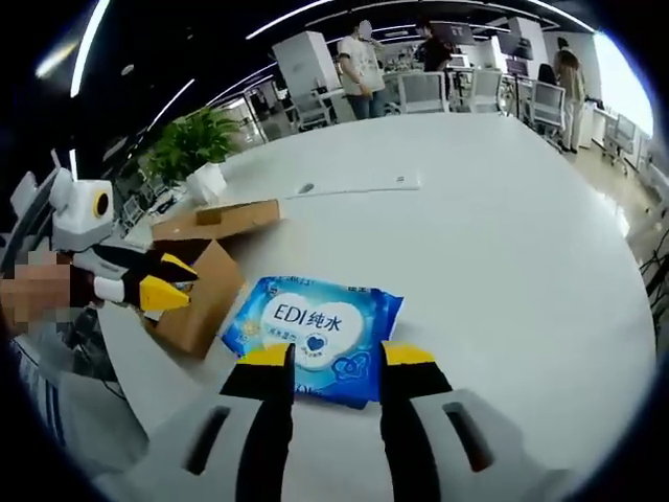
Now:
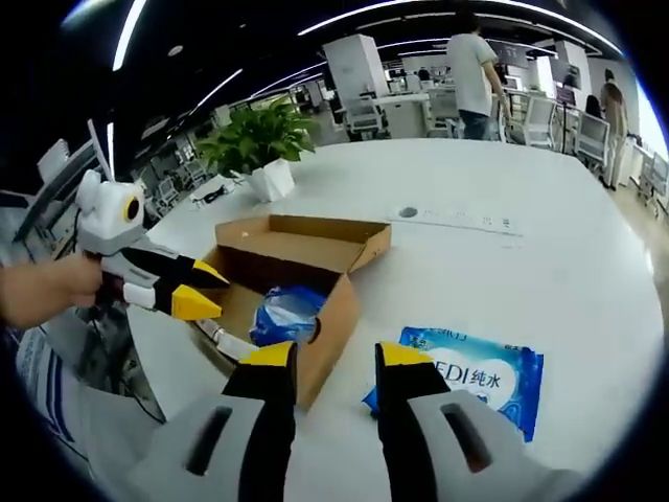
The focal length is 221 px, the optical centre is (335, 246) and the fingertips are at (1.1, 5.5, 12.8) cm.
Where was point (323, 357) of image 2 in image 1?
[200, 313]
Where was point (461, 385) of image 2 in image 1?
[298, 326]
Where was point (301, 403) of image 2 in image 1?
[189, 350]
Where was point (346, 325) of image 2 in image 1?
[225, 286]
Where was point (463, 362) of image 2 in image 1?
[303, 304]
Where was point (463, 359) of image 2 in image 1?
[305, 302]
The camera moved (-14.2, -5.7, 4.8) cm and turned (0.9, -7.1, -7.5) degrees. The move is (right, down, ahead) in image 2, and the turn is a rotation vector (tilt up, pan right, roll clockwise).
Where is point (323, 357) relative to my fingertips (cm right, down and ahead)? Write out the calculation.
Same point in image 1: (200, 313)
Lens distortion: too large to triangulate
Depth by eye ≈ 22.2 cm
Right of the camera ≈ -1.4 cm
Down from the camera ≈ 12.3 cm
From the fingertips = (right, down, depth) - fingertips = (-1.4, 12.3, 22.2) - (1.1, 5.5, 12.8) = (-2.5, 6.8, 9.4) cm
If I closed now, would that point be between the fingertips? no
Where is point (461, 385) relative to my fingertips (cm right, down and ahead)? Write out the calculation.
Same point in image 1: (298, 326)
Lens distortion: too large to triangulate
Depth by eye ≈ 15.5 cm
Right of the camera ≈ 12.1 cm
Down from the camera ≈ 13.4 cm
From the fingertips = (right, down, depth) - fingertips = (12.1, 13.4, 15.5) - (1.1, 5.5, 12.8) = (11.0, 7.9, 2.7) cm
If I closed now, would that point be between the fingertips? no
